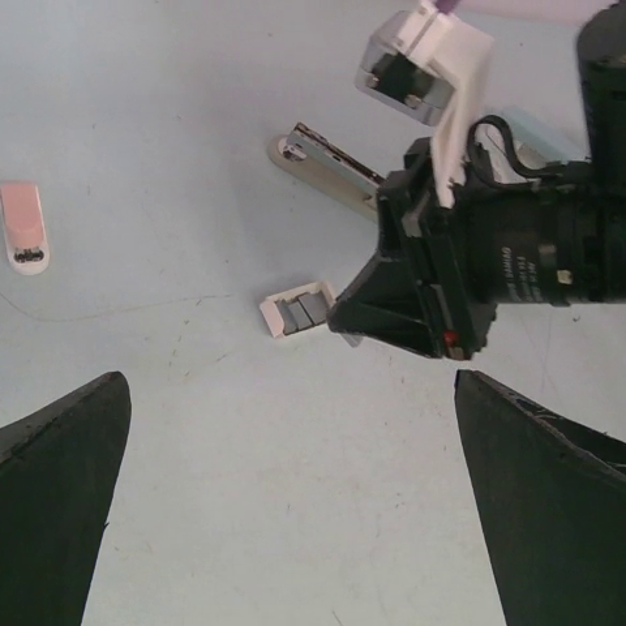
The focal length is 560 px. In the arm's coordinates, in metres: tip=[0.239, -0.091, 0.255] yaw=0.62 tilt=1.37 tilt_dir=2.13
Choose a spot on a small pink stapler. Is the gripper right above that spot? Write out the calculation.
Small pink stapler: pixel (20, 202)
Spot straight below the gripper: (177, 512)
Offset right in the image ~ -0.129 m
Offset up in the image ~ 0.191 m
Image right, in the arm's axes = (cos(yaw), sin(yaw)) = (cos(0.62), sin(0.62)) = (0.814, 0.581)
Image up, in the arm's axes = (-sin(yaw), cos(yaw)) = (-0.581, 0.814)
Move = offset right * image right + offset up * image up = -0.129 * (0.814, 0.581) + 0.191 * (-0.581, 0.814) = (-0.216, 0.081) m
New position = tip + move = (0.239, -0.091) + (-0.216, 0.081) = (0.023, -0.010) m
Length of the move = sqrt((-0.216)**2 + 0.081**2) = 0.231 m
Lined up (within 0.02 m)? 0.231 >= 0.02, so no
